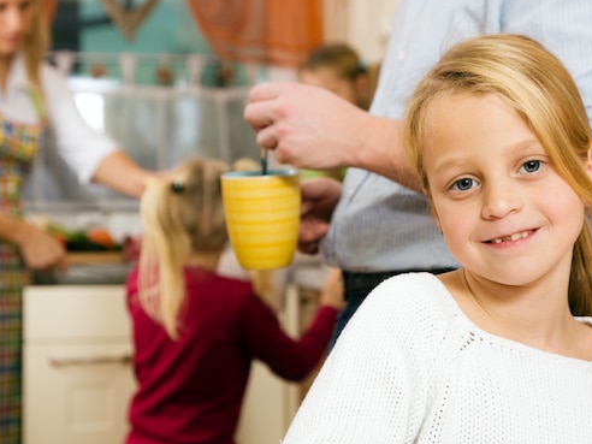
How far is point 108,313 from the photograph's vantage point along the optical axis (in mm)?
2944

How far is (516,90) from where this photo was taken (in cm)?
76

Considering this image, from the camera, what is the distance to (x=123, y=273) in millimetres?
3015

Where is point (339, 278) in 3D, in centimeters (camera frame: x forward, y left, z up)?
(142, -6, -8)

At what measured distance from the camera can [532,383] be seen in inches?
30.5

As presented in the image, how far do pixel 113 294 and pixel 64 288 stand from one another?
5.7 inches

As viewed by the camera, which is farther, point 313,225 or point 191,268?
point 191,268

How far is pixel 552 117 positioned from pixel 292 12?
317 cm

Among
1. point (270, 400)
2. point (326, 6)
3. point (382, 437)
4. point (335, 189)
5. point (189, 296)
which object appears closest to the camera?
point (382, 437)

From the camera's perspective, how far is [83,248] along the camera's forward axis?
3.25 m

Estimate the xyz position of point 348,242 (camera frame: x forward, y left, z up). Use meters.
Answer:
(1.15, -0.06, -0.02)

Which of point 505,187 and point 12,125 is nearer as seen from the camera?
point 505,187

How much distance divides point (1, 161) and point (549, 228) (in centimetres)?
179

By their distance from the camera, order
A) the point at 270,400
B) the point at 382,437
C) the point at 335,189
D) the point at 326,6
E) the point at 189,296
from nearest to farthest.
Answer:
the point at 382,437 < the point at 335,189 < the point at 189,296 < the point at 270,400 < the point at 326,6

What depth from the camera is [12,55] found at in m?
2.39

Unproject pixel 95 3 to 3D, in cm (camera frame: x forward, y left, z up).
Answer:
(393, 78, 86)

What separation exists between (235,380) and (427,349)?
1254mm

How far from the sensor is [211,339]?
1.94 m

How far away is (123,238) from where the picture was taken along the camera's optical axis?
361 cm

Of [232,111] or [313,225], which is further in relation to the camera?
[232,111]

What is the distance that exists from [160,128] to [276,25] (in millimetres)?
609

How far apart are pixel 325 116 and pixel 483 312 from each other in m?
0.30

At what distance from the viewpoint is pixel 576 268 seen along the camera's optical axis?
0.92 metres
